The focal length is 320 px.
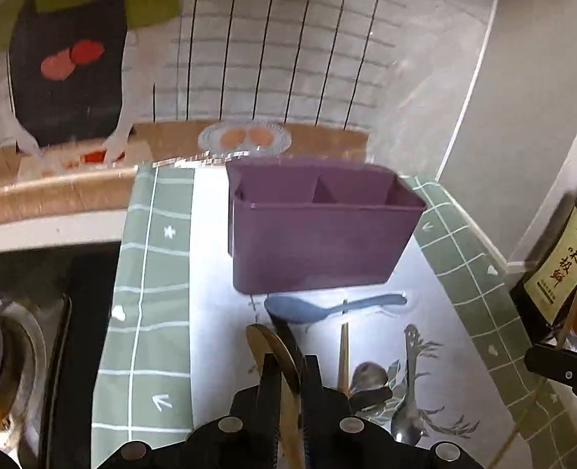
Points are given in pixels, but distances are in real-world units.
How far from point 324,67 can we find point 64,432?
1.486 ft

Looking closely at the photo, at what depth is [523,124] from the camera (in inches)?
11.92

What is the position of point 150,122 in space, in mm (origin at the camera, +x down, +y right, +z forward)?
(-142, -167, 343)

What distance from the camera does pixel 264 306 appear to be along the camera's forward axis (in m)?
0.297

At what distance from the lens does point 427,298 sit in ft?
1.118

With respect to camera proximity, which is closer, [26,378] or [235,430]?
[235,430]

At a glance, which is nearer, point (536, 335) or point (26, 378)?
point (26, 378)

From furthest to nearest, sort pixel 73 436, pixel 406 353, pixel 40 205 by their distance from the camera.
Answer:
pixel 40 205 > pixel 406 353 > pixel 73 436

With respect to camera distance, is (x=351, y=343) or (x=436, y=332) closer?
(x=351, y=343)

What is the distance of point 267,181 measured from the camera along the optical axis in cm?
31.3

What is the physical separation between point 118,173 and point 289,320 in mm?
286

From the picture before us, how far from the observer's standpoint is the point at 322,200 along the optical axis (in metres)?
0.336

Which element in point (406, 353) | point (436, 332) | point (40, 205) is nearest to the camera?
point (406, 353)

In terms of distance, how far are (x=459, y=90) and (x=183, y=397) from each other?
1.689ft

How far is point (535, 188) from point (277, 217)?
1.039 feet

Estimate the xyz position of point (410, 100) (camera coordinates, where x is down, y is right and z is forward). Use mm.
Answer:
(-194, 169, 390)

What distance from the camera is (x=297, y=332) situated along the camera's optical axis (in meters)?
0.280

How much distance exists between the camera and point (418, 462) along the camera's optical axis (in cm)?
5.6

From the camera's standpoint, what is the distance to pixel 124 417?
180 mm

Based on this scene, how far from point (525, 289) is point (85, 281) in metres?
0.532

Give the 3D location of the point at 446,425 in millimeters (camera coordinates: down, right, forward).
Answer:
(165, 143, 216)

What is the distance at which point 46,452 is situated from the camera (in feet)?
0.451

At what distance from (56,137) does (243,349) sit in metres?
0.353
